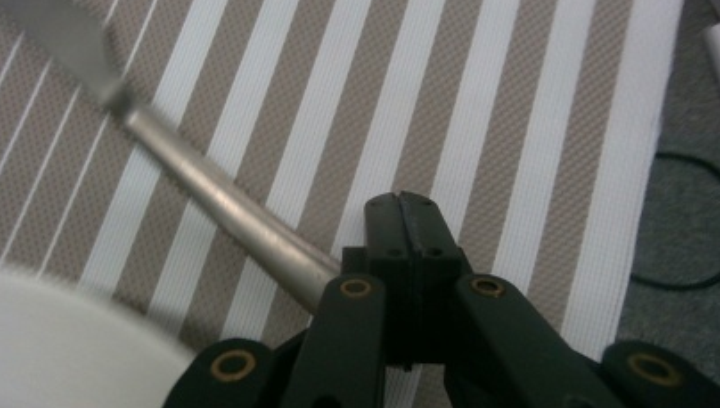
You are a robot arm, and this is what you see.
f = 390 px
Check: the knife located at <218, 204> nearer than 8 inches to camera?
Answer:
yes
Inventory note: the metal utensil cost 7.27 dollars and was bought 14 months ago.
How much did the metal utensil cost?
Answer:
7.27 dollars
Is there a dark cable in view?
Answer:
Yes, a thin dark cable is at the right side of the photo.
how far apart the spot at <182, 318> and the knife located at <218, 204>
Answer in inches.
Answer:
1.3
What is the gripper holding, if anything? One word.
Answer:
Nothing
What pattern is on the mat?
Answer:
It has stripes of white and greyish brown.
